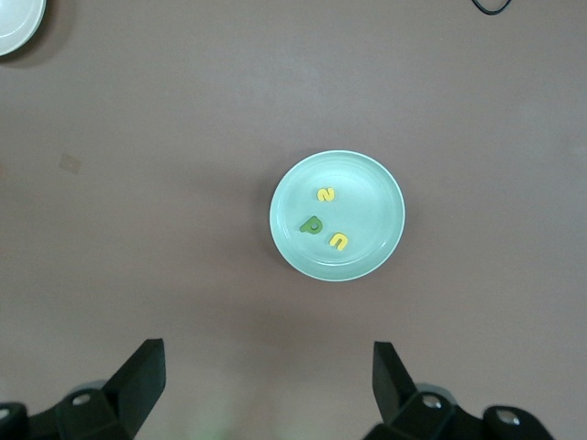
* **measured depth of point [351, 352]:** 60.3cm.
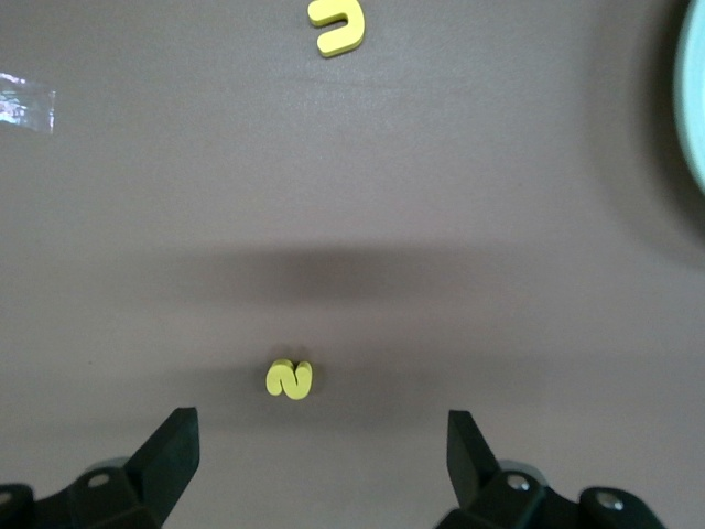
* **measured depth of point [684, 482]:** 25.1cm.
